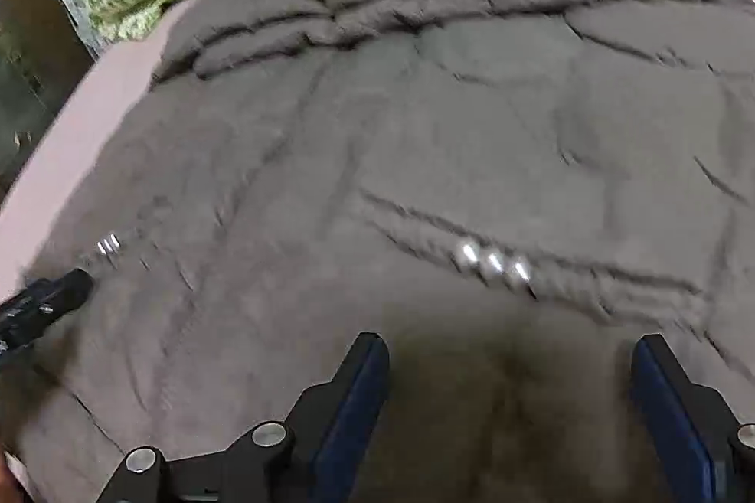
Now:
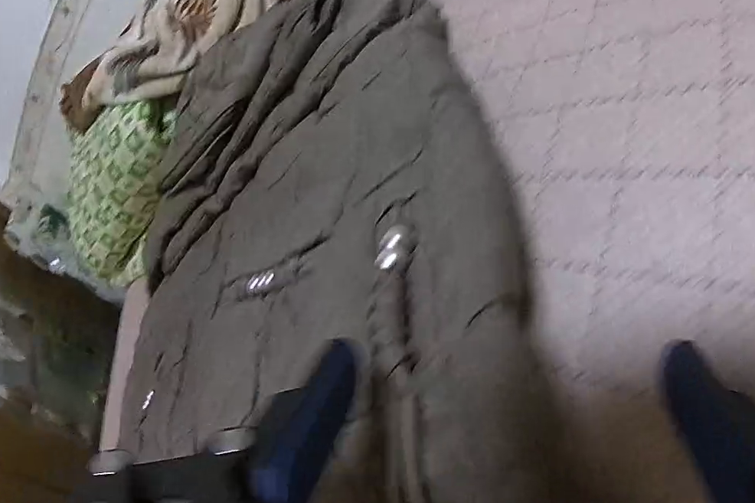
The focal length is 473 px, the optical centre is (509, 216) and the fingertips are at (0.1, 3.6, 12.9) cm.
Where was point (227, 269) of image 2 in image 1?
[359, 164]
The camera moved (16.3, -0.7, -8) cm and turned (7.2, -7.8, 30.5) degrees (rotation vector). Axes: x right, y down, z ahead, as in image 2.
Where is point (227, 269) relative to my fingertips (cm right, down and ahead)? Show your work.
In image 1: (359, 164)
Lens distortion: too large to triangulate
Estimated depth ≈ 29.0 cm
Right of the camera ≈ -19.9 cm
Down from the camera ≈ 3.7 cm
Offset = (right, down, depth) - fingertips = (-19.9, 3.7, 29.0) - (0.1, 3.6, 12.9) = (-20.0, 0.1, 16.1) cm
Between the fingers? no
